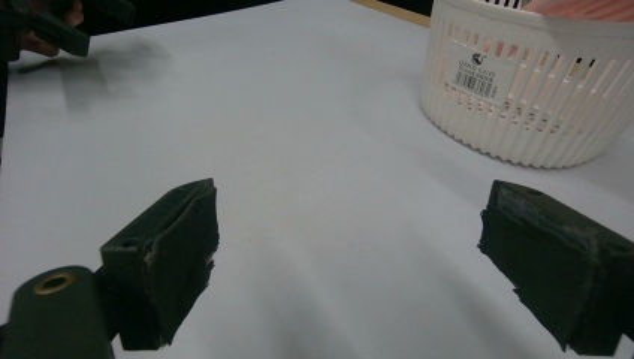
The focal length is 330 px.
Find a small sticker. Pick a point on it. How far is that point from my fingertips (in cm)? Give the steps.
Where the fingertips would meet: pixel (342, 198), depth ≈ 11.2 cm
Small sticker: pixel (480, 74), depth ≈ 21.3 cm
Forward = object depth − fingertip depth = 21.3 − 11.2 = 10.1 cm
Right of the fingertips ≈ 9.9 cm
Down from the fingertips ≈ -7.6 cm
Total distance = √(forward² + right² + down²) = √(10.1² + 9.9² + (-7.6)²) = 16.1 cm
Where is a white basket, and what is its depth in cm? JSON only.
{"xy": [534, 99], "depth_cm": 20.0}
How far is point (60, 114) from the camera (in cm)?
30.8
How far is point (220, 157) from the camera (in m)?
0.25
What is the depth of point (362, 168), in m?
0.24
